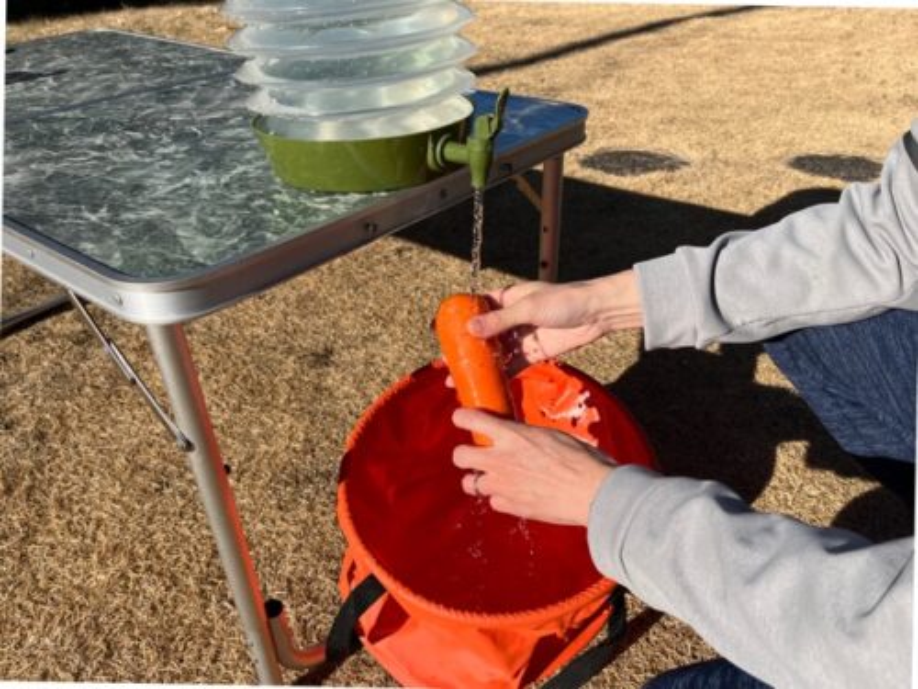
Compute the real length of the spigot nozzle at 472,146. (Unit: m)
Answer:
approx. 0.096 m
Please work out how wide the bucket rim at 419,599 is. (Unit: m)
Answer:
approx. 0.253 m
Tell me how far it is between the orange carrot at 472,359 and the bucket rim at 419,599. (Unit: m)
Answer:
approx. 0.240 m
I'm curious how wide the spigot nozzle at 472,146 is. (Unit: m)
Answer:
approx. 0.051 m
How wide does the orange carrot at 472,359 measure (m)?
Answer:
approx. 0.054 m
